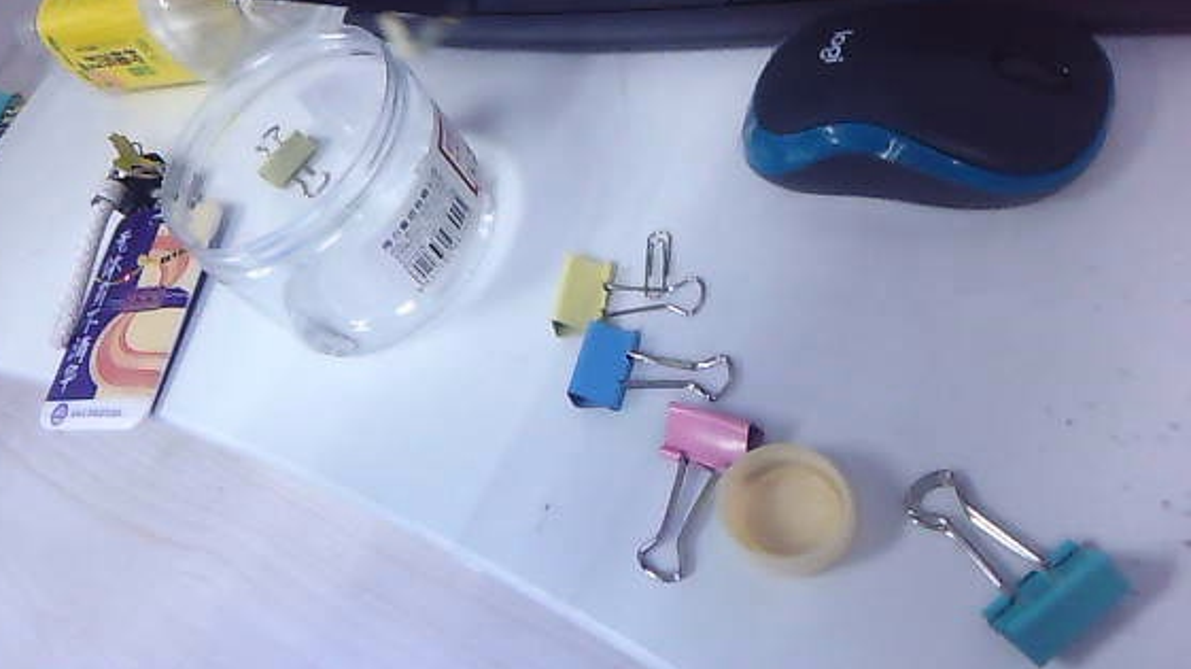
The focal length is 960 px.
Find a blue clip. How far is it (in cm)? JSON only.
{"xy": [608, 353], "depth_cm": 29.5}
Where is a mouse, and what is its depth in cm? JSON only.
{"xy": [928, 103], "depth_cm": 25.4}
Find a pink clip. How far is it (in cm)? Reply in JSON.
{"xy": [708, 438], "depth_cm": 26.4}
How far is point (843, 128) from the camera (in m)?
0.265
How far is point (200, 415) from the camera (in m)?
0.386
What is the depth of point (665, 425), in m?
0.283
